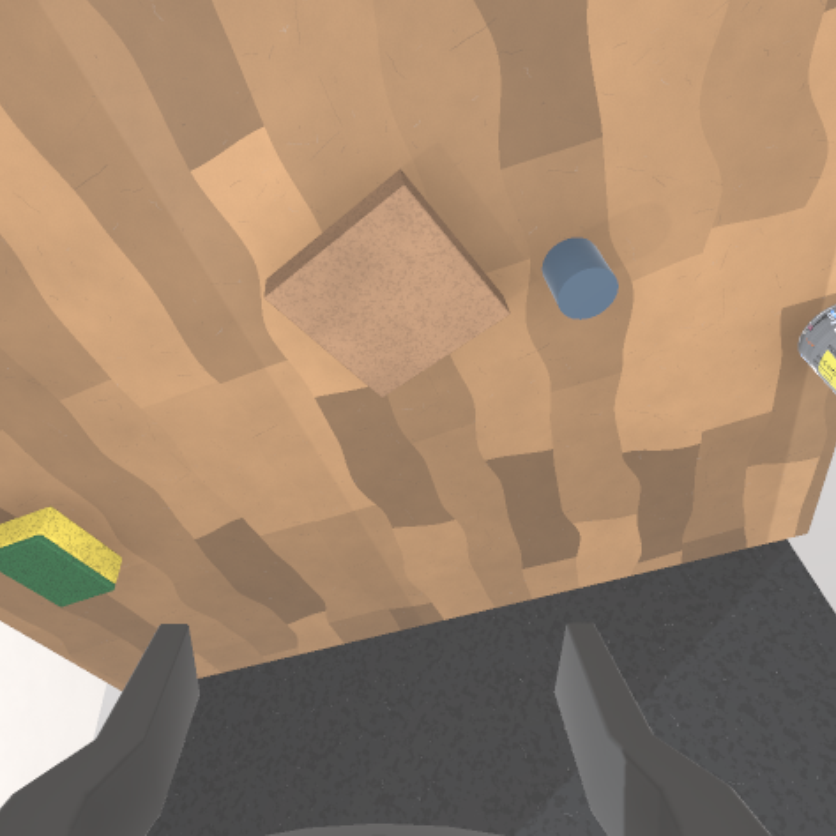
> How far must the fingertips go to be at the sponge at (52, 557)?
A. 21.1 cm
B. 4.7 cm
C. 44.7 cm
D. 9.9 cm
C. 44.7 cm
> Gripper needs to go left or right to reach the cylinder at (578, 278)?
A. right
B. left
A. right
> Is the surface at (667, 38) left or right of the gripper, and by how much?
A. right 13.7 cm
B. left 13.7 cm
A. right 13.7 cm
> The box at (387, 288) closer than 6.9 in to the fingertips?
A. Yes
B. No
B. No
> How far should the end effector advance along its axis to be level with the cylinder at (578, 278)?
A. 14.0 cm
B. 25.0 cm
B. 25.0 cm
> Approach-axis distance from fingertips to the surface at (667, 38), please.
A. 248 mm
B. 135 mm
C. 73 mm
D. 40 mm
A. 248 mm
